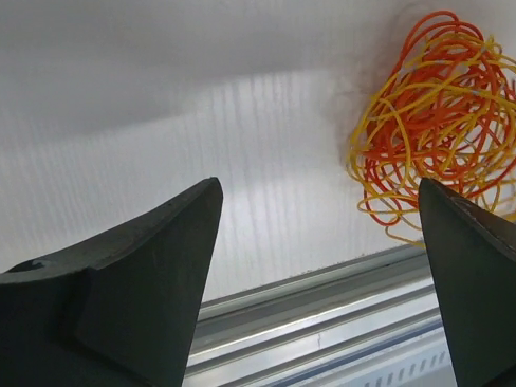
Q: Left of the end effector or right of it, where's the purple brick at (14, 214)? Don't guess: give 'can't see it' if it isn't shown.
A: can't see it
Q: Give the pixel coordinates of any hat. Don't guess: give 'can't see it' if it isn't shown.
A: can't see it
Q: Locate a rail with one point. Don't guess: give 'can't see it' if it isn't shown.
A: (331, 313)
